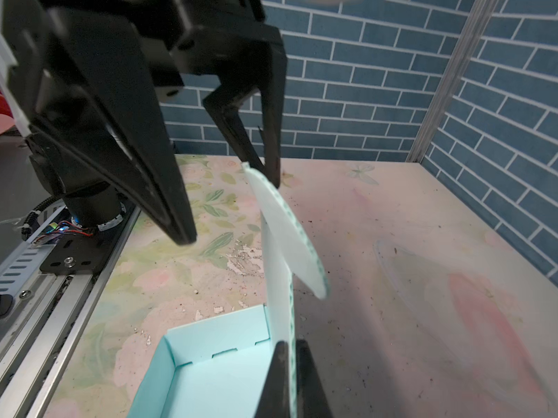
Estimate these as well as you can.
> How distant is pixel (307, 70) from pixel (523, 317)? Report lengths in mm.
612 millimetres
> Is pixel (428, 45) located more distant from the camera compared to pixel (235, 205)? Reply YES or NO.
YES
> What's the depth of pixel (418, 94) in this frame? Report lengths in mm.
658 millimetres
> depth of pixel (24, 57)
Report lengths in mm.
82 millimetres
